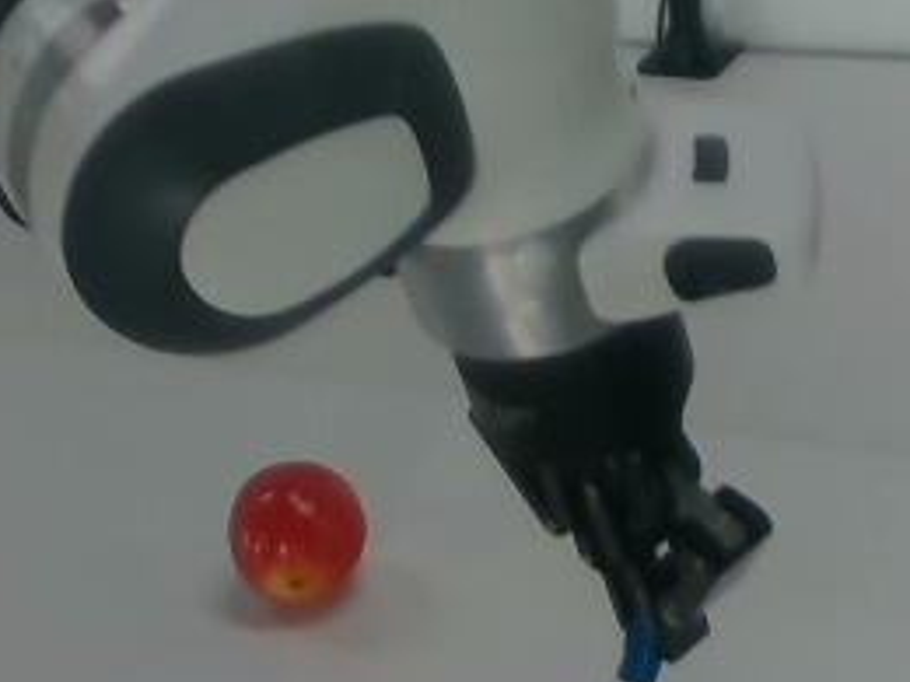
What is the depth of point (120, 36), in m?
0.54
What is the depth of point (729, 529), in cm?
68.7
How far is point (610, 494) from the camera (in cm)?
70.6
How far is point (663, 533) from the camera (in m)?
0.73
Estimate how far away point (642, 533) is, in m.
0.72
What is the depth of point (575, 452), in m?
0.67
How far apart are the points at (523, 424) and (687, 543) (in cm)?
7.3
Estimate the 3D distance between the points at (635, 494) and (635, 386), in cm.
5.0
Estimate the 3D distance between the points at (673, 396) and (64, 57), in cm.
22.9
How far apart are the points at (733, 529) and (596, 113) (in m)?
0.16
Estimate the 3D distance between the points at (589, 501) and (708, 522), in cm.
4.3
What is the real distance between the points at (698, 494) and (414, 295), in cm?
12.0
